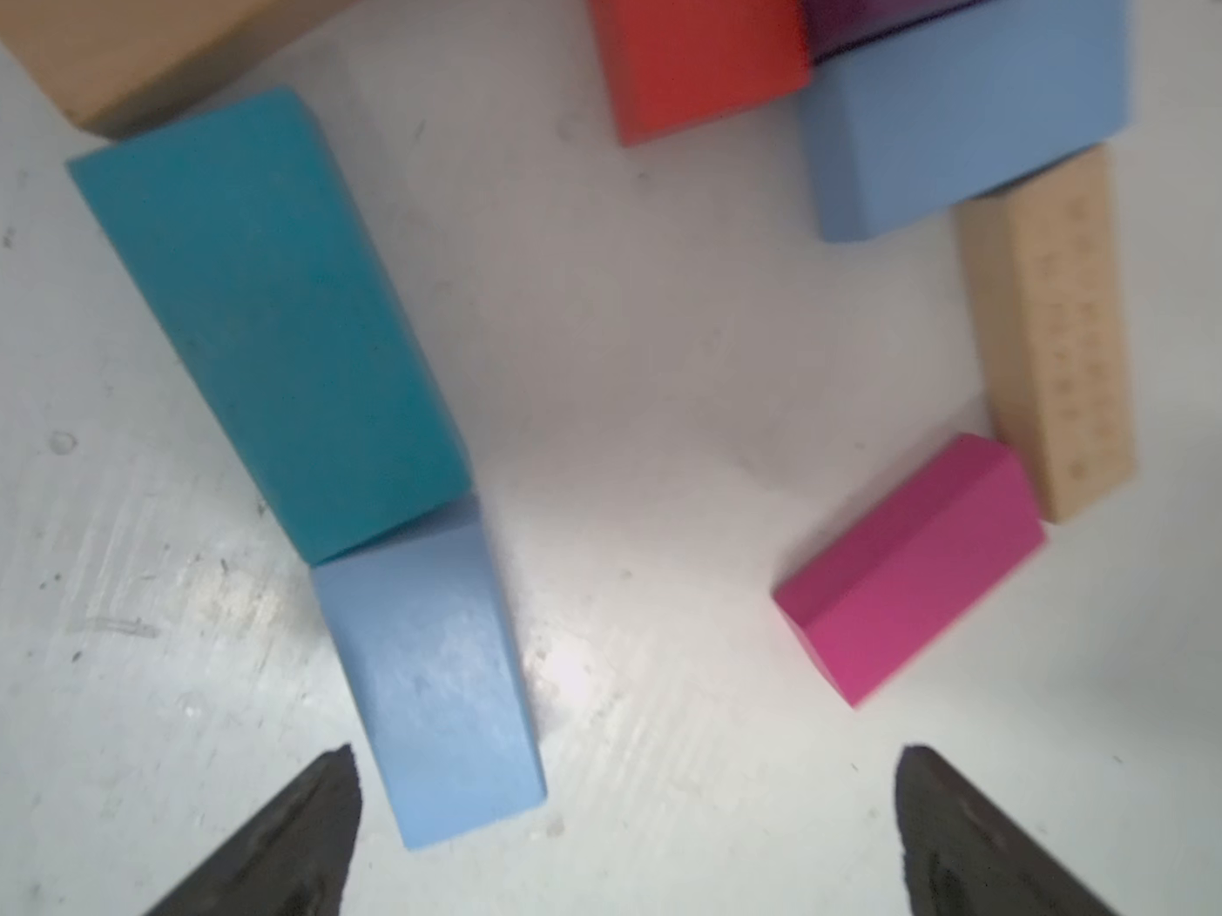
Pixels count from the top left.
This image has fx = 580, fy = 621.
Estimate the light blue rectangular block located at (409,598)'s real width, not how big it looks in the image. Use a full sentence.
Side to side, the width of the light blue rectangular block located at (409,598) is about 1.1 in.

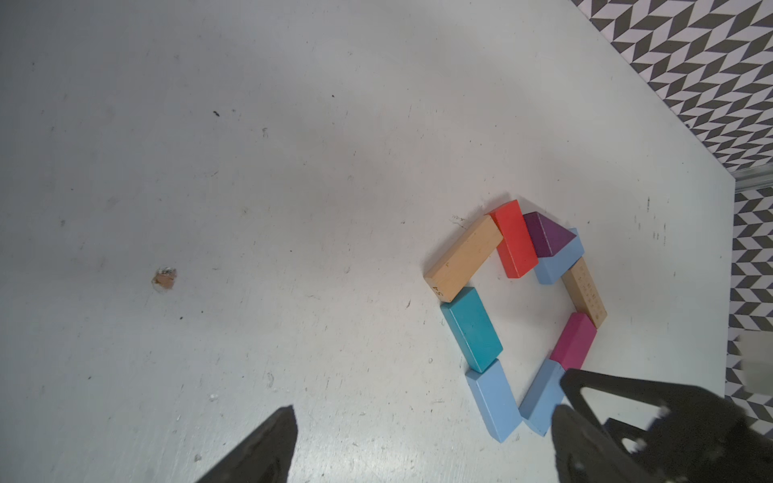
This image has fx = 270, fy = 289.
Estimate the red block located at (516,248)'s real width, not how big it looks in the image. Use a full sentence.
Side to side, the width of the red block located at (516,248) is about 1.3 in.

